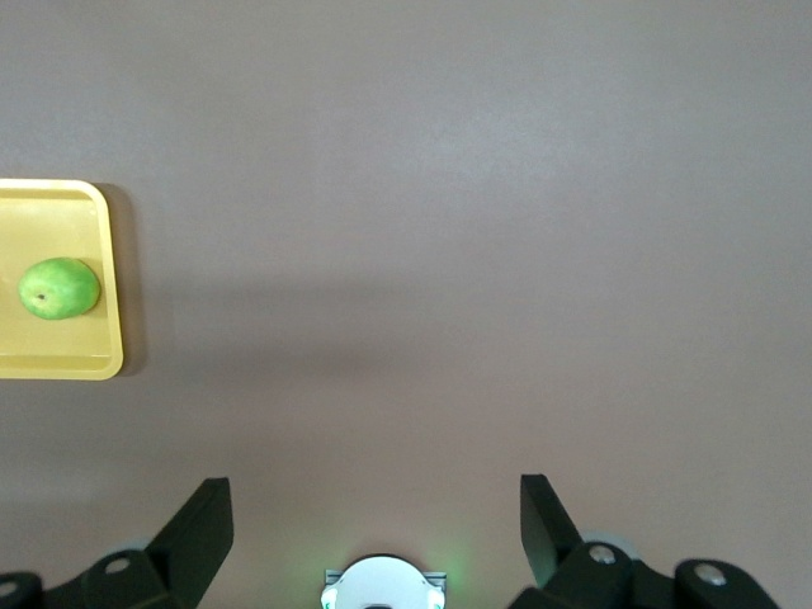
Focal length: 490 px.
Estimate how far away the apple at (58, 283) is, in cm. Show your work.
Physical size: about 7.9 cm
Endpoints: (54, 258), (64, 319)
Size in the image = sqrt((64 - 54)^2 + (319 - 258)^2) = 62 px
Distance from the camera = focal length * physical size / size in the image = 490 * 7.9 / 62 = 62.4 cm
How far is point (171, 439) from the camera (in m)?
0.71
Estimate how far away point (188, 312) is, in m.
0.67
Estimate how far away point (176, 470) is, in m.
0.72
